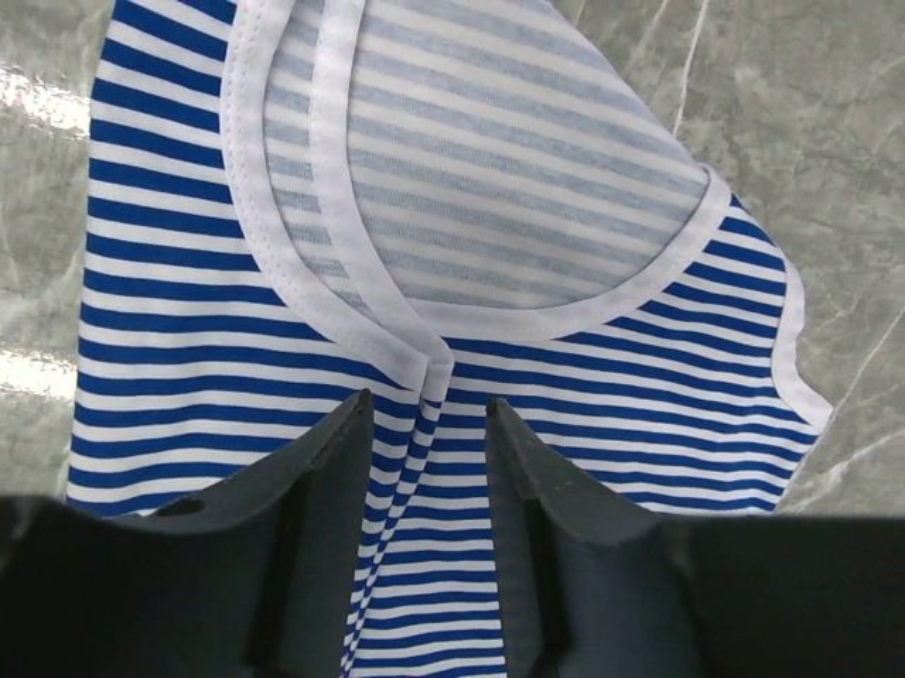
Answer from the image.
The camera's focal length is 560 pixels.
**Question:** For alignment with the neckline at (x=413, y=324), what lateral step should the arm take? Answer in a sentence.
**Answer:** Laterally, the neckline at (x=413, y=324) lies away from the gripper tips by 8 millimeters to the left.

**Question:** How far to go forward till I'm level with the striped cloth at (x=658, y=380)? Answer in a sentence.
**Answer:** The remaining forward travel before the fingers are even with the striped cloth at (x=658, y=380) is 56 millimeters.

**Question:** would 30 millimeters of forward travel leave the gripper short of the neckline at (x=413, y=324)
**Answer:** Yes.

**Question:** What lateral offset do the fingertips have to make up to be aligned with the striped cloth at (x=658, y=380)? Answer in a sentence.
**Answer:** To line the gripper up with the striped cloth at (x=658, y=380), it needs to move 93 millimeters to the right.

